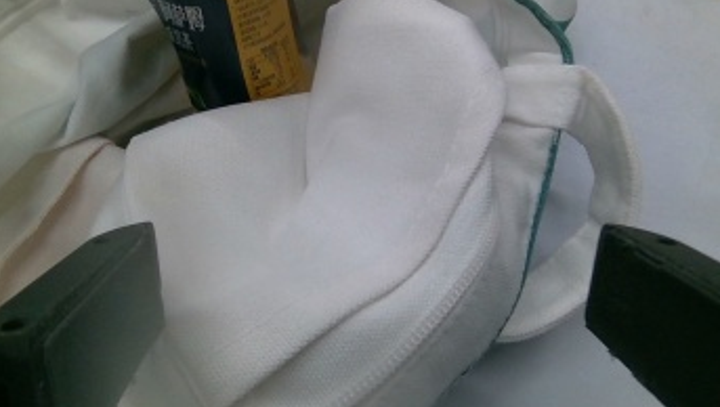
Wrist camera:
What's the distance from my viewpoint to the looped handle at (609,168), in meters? The depth is 0.166 meters.
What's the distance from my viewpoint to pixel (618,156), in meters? The depth is 0.162 meters.
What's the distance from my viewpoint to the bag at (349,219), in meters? The depth is 0.139 meters.
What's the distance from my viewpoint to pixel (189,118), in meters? The depth is 0.159 meters.
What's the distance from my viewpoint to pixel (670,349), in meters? The depth is 0.068 meters.
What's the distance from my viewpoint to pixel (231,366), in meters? The depth is 0.098 meters.
